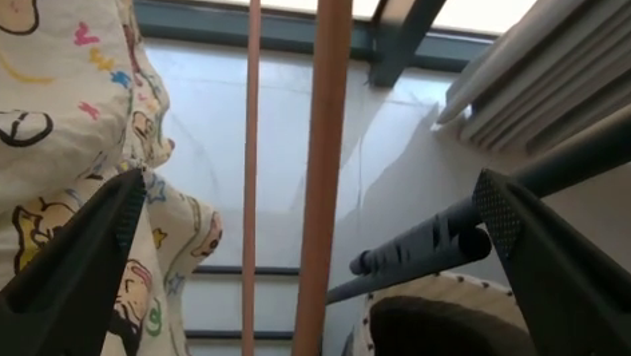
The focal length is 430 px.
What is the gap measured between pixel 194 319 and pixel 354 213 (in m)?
0.480

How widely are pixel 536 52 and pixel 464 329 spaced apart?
24.28 inches

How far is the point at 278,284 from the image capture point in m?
1.028

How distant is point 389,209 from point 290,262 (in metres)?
0.305

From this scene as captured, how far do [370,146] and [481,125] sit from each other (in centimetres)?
28.9

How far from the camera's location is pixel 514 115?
1.125 m

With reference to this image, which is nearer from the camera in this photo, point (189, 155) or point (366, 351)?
point (366, 351)

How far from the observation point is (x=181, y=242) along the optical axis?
383mm

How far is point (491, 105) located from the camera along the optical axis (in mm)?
1128

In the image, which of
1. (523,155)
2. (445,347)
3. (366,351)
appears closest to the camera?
(366,351)

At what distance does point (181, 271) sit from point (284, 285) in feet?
2.145

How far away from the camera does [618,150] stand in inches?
8.51

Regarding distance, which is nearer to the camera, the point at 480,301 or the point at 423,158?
the point at 480,301

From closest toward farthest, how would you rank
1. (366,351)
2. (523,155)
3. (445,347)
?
(366,351)
(445,347)
(523,155)

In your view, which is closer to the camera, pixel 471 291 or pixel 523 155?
pixel 471 291

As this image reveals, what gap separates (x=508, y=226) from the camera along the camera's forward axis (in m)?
0.175

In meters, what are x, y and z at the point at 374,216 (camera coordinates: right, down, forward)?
(0.154, 0.101, 1.147)

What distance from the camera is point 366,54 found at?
1.243 m

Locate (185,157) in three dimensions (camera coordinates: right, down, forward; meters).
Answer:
(-0.328, -0.052, 1.064)

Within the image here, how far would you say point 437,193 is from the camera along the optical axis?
1192mm

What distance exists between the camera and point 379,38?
3.979ft

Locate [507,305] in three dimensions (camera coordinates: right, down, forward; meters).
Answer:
(0.313, 0.210, 0.727)

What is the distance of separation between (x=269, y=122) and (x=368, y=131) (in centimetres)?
27.9
